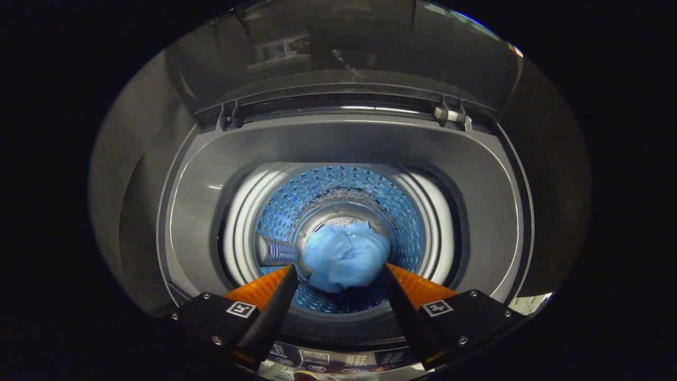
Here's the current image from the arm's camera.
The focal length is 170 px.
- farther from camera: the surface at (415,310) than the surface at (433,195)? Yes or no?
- no
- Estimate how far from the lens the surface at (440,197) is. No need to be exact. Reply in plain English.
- The distance from the camera to the surface at (440,197) is 177mm.
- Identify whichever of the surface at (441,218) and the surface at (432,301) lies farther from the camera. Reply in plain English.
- As for the surface at (441,218) and the surface at (432,301), the farther away is the surface at (441,218).
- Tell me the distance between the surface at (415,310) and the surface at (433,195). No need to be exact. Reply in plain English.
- The vector from the surface at (415,310) to the surface at (433,195) has a length of 146mm.
